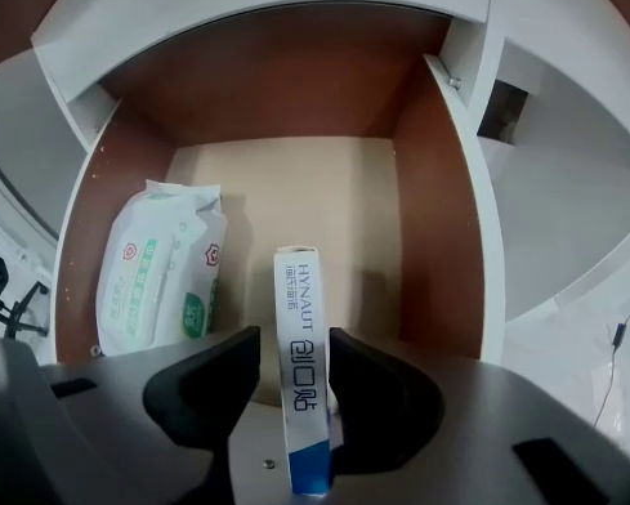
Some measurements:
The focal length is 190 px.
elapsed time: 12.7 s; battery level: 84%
How far is the point at (192, 156) from me, looking through this camera in cm?
Answer: 20.2
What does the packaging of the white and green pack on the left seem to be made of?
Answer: Soft plastic
closer to camera: the point at (190, 305) or the point at (238, 340)?
Answer: point at (238, 340)
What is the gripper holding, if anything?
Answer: It is holding a narrow white and blue box.
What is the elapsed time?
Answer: The elapsed time is 12.7 s.
Looking at this photo, what's the depth of the open drawer @ (317, 178) in cm?
Answer: 19.1
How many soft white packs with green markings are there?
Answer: One
